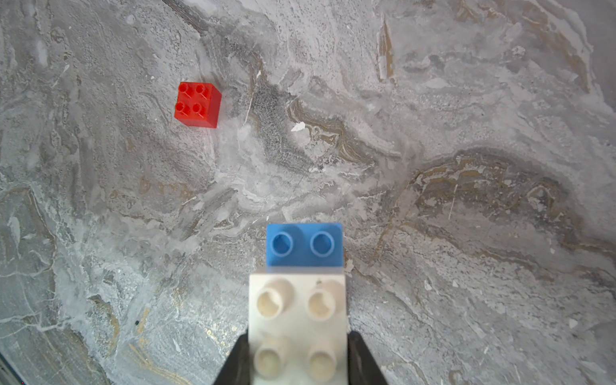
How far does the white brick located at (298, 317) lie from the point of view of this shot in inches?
Roughly 3 inches.

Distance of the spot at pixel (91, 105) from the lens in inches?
Roughly 11 inches.

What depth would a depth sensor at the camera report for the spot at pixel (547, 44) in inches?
Roughly 8 inches.

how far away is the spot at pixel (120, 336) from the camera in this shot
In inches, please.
Roughly 9 inches.

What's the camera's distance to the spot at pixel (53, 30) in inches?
Roughly 11 inches.

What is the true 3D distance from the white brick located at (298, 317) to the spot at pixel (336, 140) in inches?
Roughly 7 inches.

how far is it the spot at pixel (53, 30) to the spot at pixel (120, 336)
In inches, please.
Roughly 12 inches.

